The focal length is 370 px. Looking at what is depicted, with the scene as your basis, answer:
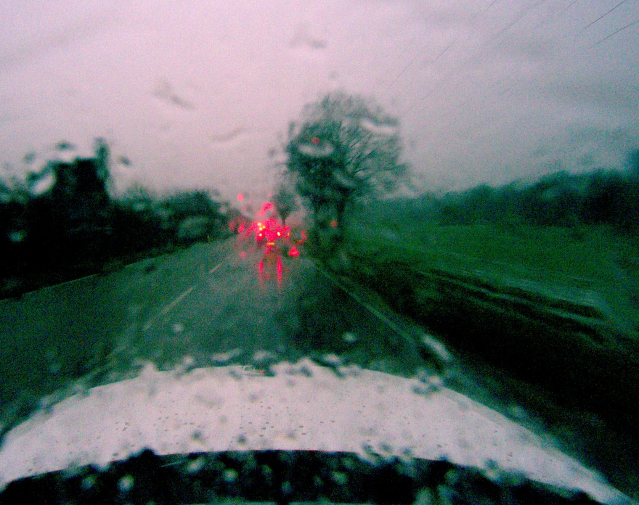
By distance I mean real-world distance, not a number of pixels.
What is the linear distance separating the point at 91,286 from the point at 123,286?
966 millimetres

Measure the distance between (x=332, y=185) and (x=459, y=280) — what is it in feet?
35.0

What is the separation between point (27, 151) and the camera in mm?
26111

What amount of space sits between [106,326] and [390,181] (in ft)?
71.5

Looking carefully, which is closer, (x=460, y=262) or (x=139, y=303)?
(x=139, y=303)

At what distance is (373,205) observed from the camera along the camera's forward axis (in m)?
23.7

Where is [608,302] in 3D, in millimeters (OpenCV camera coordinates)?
(11085, 1837, 16857)

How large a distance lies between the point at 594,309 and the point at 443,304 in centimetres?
1023

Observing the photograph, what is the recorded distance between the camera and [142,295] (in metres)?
7.98

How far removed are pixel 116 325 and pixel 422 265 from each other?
23653mm

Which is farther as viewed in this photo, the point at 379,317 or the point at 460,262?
the point at 460,262

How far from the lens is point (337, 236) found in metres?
28.1

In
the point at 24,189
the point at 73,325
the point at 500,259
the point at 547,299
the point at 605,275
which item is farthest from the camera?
the point at 500,259

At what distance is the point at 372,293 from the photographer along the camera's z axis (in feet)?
29.7

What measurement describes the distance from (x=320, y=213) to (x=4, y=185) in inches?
1122

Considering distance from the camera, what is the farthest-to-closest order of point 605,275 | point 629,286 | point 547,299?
point 605,275 → point 629,286 → point 547,299

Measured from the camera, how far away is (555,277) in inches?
915

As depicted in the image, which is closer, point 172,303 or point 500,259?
point 172,303

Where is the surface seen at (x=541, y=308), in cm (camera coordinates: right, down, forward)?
(734, 180, 1418)

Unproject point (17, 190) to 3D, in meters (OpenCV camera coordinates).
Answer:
(-24.56, -4.89, 26.24)

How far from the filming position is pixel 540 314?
44.1 feet

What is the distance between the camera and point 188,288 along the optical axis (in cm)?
899

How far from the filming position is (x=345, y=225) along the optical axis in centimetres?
2779
